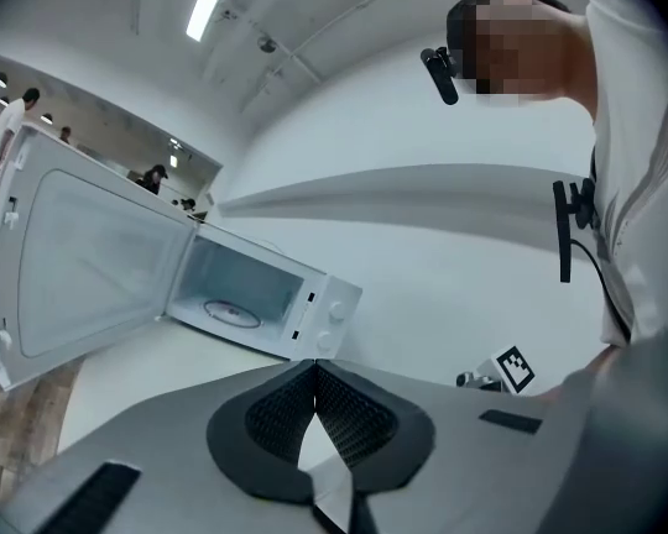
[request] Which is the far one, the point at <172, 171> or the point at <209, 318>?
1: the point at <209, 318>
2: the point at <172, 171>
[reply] 2
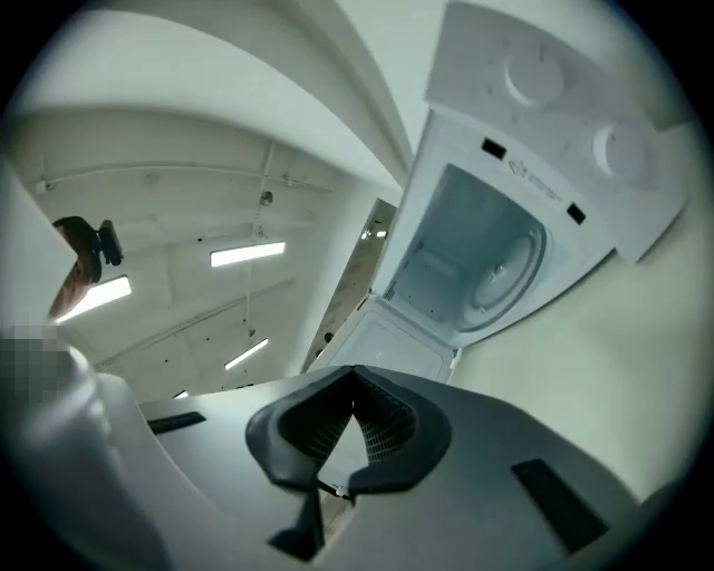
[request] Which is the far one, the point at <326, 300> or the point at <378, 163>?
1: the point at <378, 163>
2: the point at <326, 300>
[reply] 2
